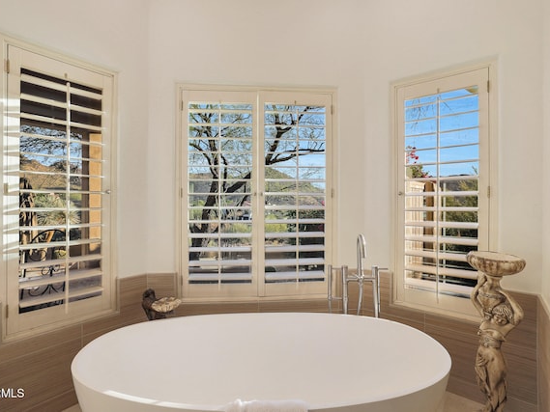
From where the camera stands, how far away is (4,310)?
1863mm

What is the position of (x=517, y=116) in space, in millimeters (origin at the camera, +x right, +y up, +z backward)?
(1458, 541, -2205)

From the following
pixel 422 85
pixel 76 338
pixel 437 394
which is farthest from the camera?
pixel 422 85

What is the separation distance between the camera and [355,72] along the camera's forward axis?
2841 millimetres

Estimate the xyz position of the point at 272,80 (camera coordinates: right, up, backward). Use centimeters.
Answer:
(-2, 96, -275)

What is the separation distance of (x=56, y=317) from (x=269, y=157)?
1.76 metres

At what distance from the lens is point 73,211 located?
2.21 m

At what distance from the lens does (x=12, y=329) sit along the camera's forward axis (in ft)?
6.23

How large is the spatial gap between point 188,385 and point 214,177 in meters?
1.42

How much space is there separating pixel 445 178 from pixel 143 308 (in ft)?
7.38

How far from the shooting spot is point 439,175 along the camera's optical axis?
2.47m

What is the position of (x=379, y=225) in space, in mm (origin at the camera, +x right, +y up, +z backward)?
(796, -147, -2767)

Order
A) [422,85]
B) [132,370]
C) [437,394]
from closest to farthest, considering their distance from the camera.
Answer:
[437,394] < [132,370] < [422,85]

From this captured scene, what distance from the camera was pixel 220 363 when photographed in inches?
80.8

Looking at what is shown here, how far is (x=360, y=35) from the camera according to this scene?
9.35 ft

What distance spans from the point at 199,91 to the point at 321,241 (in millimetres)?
1483

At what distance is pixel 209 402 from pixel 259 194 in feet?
4.68

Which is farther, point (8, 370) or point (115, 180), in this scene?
point (115, 180)

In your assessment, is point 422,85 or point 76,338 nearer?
point 76,338

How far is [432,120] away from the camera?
253 centimetres

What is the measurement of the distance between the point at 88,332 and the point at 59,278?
412 mm

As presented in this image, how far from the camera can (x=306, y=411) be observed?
1.24 m

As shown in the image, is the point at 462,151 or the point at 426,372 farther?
the point at 462,151
